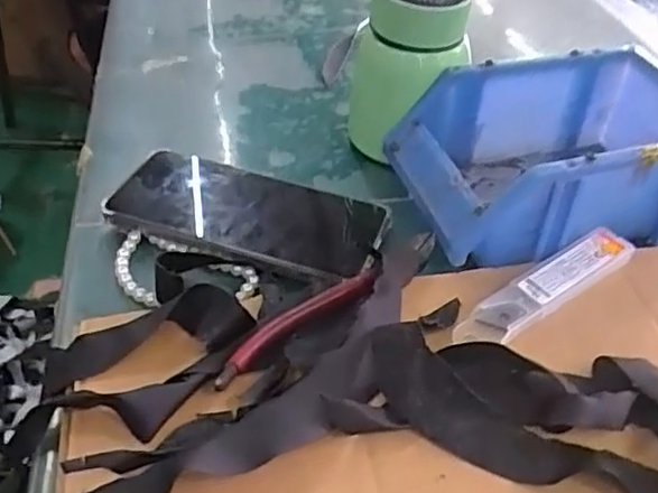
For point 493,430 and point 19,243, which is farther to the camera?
point 19,243

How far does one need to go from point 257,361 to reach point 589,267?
0.624 feet

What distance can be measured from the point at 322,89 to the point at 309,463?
14.31 inches

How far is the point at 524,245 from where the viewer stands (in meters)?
0.401

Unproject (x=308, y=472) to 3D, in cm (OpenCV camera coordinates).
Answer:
(-0.9, 9.6, 29.2)

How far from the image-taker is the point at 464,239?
380 mm

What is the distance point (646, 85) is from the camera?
0.490 m

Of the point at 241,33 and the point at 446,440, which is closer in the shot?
the point at 446,440

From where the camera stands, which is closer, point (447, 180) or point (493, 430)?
point (493, 430)

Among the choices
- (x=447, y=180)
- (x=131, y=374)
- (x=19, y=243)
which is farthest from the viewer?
(x=19, y=243)

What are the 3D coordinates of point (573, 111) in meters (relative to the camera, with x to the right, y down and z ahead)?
(0.174, -0.096, 0.491)

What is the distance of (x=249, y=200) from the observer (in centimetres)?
42.7

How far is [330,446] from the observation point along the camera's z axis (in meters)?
0.299

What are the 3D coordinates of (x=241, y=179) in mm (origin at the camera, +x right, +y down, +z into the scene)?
(-56, -43, 442)

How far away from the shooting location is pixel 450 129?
1.518 feet

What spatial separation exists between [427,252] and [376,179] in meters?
0.108

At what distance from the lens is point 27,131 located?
2.144 metres

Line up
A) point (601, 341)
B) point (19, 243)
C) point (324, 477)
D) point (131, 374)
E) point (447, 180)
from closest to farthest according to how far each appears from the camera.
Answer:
point (324, 477) < point (131, 374) < point (601, 341) < point (447, 180) < point (19, 243)

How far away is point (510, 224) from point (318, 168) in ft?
0.518

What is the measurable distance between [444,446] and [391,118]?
0.800ft

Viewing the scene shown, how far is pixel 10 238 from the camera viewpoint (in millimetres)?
1629

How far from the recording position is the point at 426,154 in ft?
1.437

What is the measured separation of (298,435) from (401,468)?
0.153 feet
